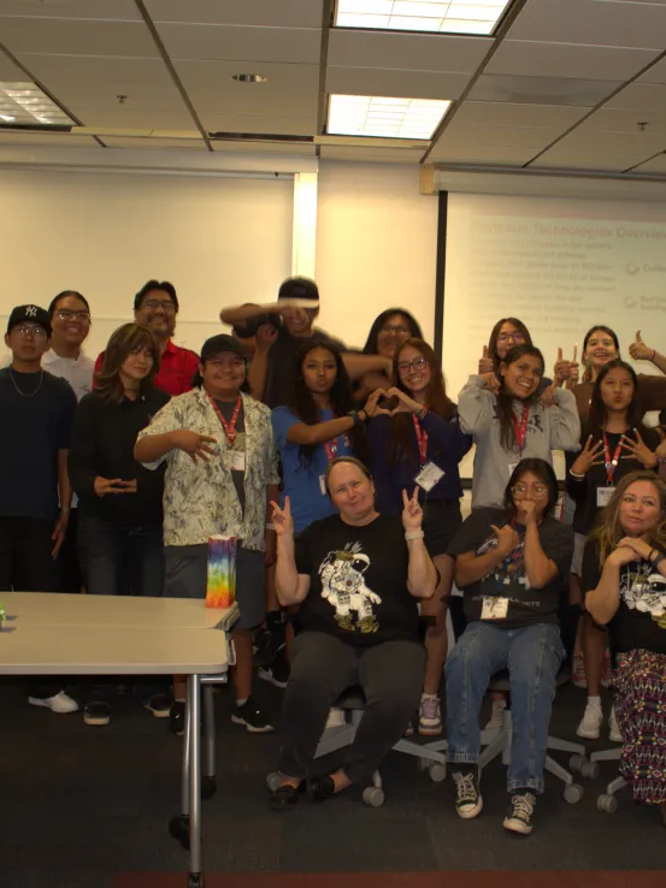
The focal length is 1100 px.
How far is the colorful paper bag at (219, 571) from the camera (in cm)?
334.2
